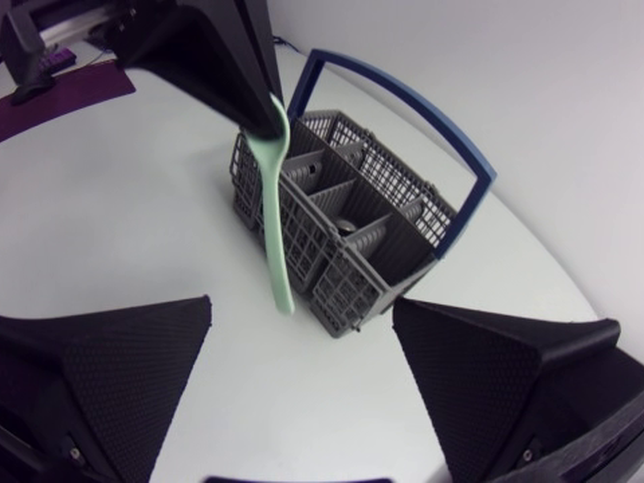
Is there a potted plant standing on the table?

No, there is not.

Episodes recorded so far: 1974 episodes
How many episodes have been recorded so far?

1974 episodes

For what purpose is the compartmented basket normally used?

It is normally used to hold cutlery, typically while it is washed in a dishwasher.

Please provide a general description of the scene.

A grey plastic basket with several compartments and a blue handle stands on a white surface. A black gripper holds a pale green utensil in front of it, while two dark gripper fingers extend into the view from the lower edge. A dark reddish-purple area is visible at the upper left.

Of the cutlery basket at pixel x=372, y=201 and the bright blue handle at pixel x=415, y=99, which lies nearer to the camera?

bright blue handle

